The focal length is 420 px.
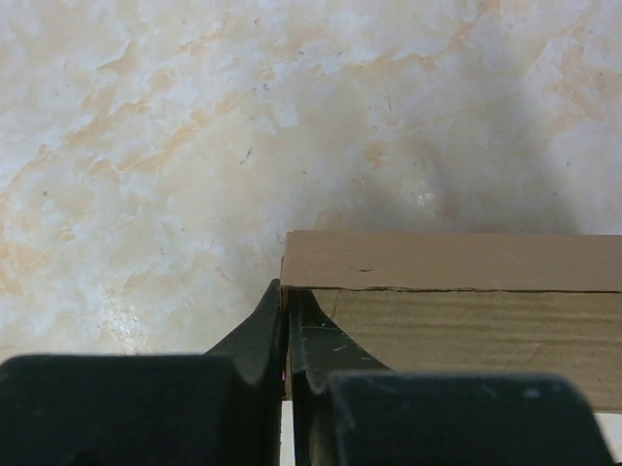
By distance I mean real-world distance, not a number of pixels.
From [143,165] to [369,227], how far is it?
136 millimetres

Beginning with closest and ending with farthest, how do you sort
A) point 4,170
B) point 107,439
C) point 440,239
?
1. point 107,439
2. point 440,239
3. point 4,170

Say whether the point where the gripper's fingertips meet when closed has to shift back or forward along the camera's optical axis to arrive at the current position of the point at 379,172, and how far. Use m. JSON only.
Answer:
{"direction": "forward", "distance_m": 0.093}

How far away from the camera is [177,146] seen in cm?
23.9

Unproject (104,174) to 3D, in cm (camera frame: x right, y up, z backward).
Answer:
(-12.0, 3.4, -23.8)

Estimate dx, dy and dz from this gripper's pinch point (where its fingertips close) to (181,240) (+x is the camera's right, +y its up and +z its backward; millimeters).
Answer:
(-67, 15, -90)

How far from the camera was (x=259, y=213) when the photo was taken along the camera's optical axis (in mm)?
240

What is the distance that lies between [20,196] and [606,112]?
0.343 m

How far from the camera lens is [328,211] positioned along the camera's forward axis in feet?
0.793

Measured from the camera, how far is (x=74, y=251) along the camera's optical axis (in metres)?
0.237

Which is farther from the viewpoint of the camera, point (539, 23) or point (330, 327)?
point (539, 23)

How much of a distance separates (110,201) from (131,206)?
0.043 ft

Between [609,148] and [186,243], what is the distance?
249 millimetres

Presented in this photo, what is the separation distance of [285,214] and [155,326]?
0.325ft

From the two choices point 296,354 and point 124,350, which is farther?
point 124,350

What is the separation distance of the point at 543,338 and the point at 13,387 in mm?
154

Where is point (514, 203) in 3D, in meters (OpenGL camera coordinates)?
(0.116, 0.017, -0.244)

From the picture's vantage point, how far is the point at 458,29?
0.244 meters

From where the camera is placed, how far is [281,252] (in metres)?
0.241

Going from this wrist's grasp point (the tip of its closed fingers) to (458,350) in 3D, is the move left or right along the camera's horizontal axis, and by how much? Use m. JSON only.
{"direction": "right", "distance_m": 0.057}

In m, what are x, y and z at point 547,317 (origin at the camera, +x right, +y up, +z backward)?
(0.079, -0.028, -0.143)

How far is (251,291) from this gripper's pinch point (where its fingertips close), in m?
0.096

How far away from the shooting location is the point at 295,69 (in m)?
0.241

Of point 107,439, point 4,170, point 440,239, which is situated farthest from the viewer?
point 4,170

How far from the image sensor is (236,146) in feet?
0.788

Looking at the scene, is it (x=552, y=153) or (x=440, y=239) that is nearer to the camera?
(x=440, y=239)

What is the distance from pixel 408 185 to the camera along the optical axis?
243 millimetres
